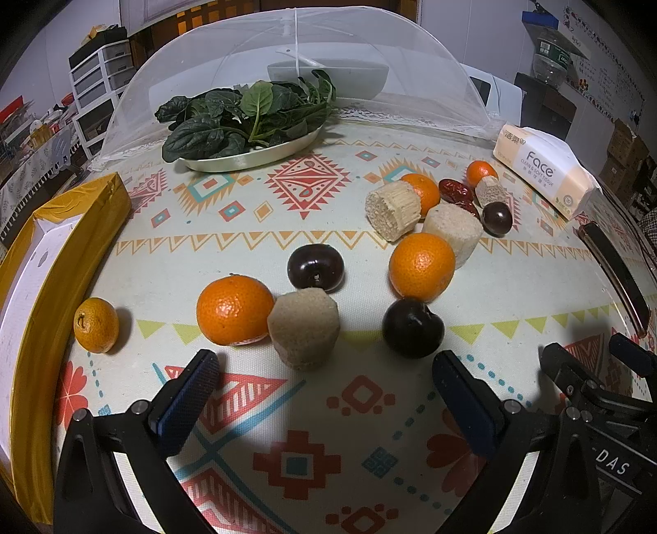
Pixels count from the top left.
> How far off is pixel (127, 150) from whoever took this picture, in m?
0.288
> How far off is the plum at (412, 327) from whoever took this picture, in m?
0.100
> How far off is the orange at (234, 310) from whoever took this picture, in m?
0.093
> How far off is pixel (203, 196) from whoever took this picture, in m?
0.192
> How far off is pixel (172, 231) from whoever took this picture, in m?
0.168
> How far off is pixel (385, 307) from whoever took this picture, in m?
0.131
